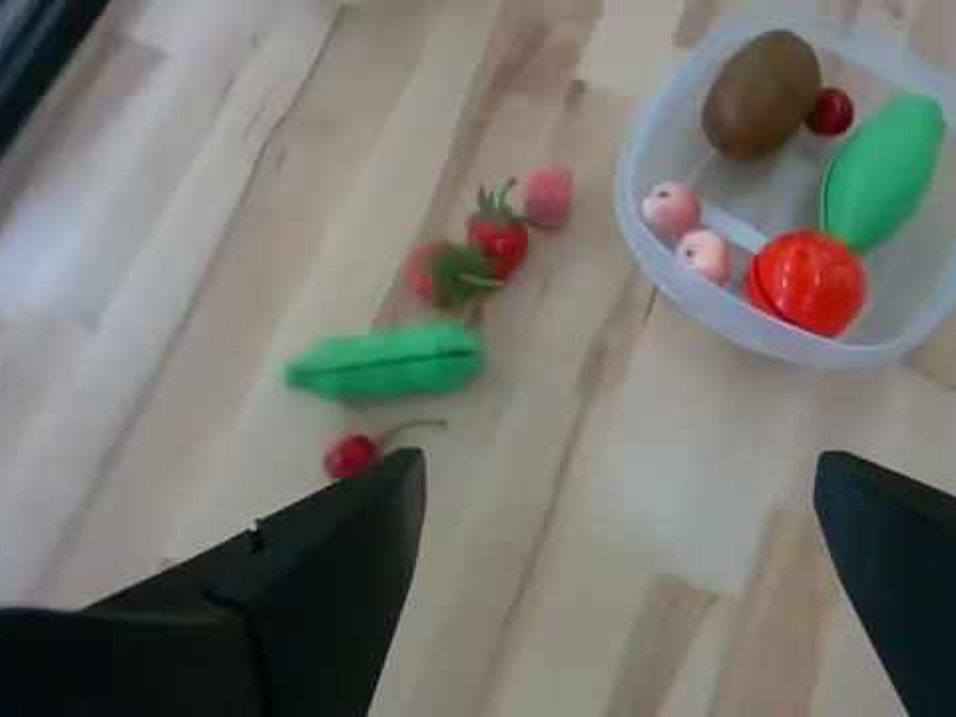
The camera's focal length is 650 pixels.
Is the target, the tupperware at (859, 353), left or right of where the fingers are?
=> right
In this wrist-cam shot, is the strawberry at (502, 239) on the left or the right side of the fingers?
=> left
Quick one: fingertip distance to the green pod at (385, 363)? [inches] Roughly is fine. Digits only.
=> 8
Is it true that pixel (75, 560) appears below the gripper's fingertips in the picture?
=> yes
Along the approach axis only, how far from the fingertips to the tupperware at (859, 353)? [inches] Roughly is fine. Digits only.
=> 7
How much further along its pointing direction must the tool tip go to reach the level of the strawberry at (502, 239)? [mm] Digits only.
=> 219
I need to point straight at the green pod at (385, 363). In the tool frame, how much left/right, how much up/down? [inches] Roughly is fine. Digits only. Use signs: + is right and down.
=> -4, 2
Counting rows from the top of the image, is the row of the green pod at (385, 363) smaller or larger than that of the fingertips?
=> smaller
